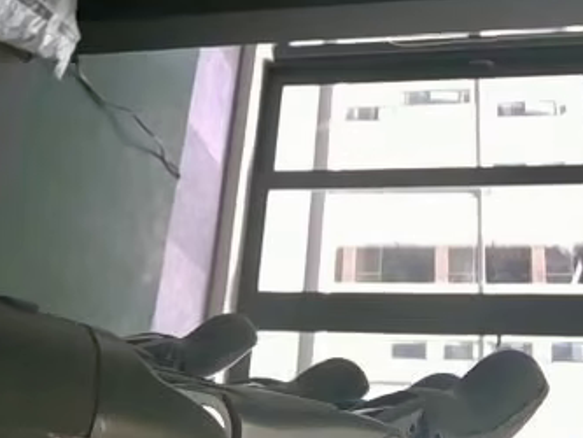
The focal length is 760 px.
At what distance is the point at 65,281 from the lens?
0.59m

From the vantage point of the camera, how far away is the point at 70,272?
0.60 meters

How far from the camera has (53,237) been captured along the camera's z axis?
1.884 feet

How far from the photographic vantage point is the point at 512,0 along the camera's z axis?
1.319 feet

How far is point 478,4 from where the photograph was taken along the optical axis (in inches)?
15.99

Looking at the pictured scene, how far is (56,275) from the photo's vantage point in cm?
58.1

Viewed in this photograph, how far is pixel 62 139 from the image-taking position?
0.57 metres

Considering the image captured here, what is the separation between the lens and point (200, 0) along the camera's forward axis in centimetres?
44.0
